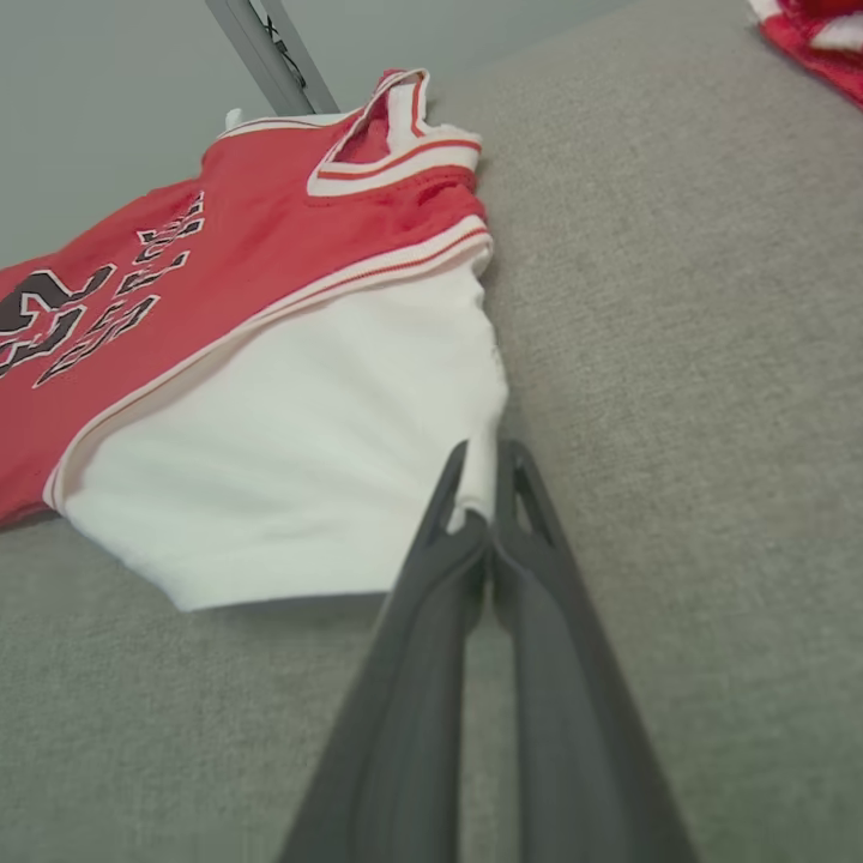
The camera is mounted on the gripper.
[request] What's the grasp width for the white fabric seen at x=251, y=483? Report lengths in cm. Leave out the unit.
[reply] 11.7
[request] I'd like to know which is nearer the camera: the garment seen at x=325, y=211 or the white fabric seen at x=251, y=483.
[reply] white fabric
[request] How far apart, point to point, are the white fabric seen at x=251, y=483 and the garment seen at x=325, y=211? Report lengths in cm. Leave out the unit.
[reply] 13.6
